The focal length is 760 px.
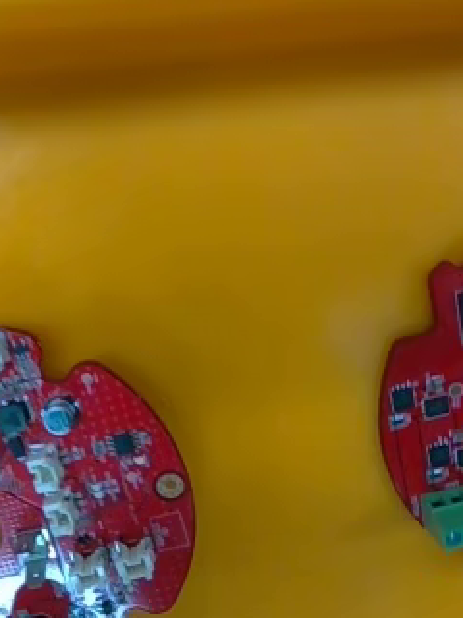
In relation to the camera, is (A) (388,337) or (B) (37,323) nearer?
(B) (37,323)

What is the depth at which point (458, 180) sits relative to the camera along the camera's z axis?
0.18 metres

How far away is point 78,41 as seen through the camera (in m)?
0.15

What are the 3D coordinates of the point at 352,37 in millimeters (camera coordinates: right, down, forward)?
(25, -56, 169)

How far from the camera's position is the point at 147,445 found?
0.543 feet

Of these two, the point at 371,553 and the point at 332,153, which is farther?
the point at 371,553

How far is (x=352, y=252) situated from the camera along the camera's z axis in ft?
0.60

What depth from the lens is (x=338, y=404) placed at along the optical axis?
0.19 m

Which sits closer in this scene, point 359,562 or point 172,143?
point 172,143

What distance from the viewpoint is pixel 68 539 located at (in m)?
0.17

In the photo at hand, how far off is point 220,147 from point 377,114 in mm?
36

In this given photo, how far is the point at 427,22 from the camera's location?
172 mm

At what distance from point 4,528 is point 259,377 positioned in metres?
0.07

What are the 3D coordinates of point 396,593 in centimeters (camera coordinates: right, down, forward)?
(4.5, 7.9, 21.1)

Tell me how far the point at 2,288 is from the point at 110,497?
0.172ft

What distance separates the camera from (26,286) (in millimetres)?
163

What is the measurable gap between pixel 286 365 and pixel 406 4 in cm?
8.1

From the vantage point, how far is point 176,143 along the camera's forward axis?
0.542 ft

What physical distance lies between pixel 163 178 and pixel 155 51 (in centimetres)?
2.5

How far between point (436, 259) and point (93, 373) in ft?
0.28

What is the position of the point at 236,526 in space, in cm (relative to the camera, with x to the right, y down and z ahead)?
(0.1, 5.6, 19.2)
